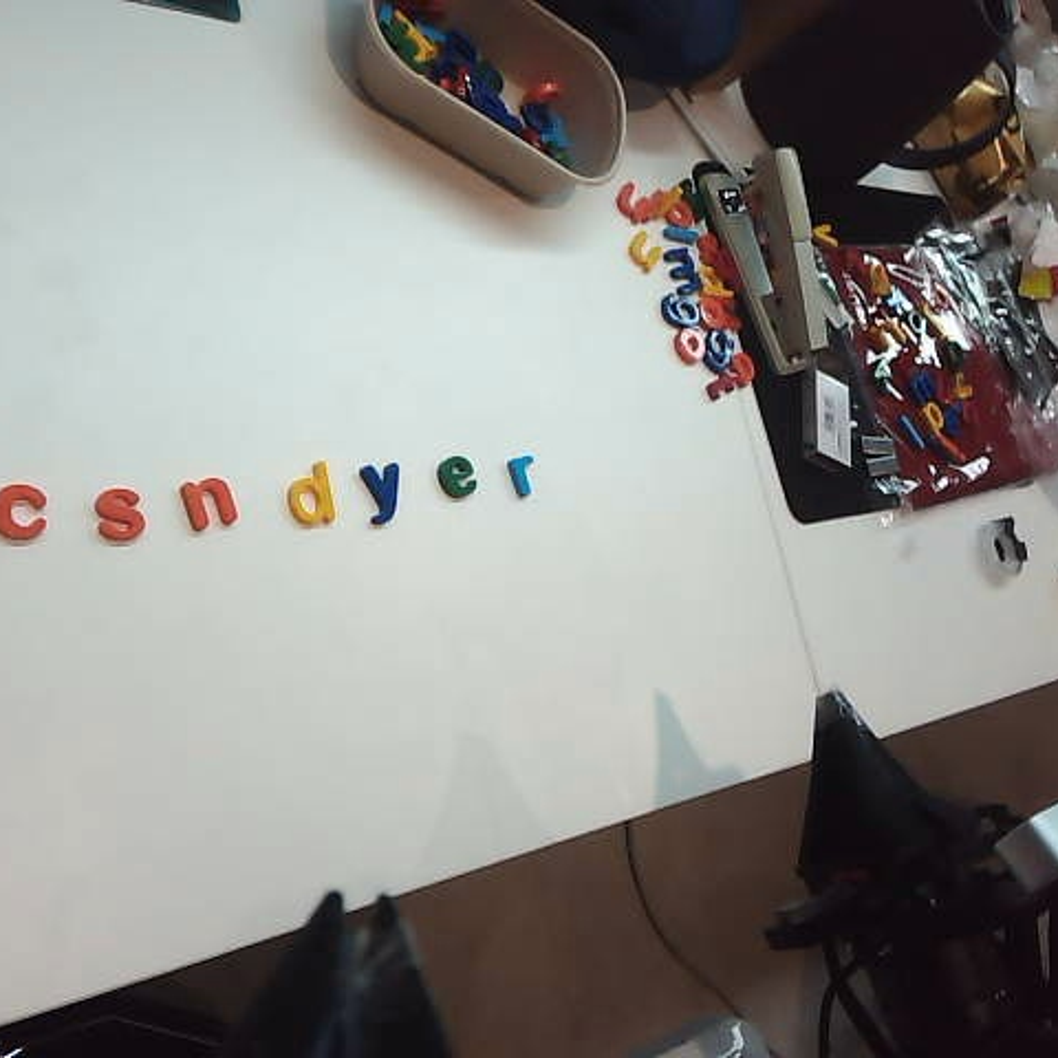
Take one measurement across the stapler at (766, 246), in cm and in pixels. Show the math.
Physical span ≈ 14.8 cm
Edges: (748, 177), (800, 369)
Apparent span = sqrt((800 - 748)^2 + (369 - 177)^2) = 199 px
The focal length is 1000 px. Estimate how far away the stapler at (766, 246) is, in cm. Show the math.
Distance from the camera = focal length * physical span / apparent span = 1000 * 14.8 / 199 = 74.4 cm
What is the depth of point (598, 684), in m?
0.586
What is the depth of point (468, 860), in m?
0.509
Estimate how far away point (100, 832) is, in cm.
41.9
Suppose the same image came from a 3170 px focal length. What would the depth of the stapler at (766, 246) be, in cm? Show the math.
Distance from the camera = focal length * physical span / apparent span = 3170 * 14.8 / 199 = 235.8 cm
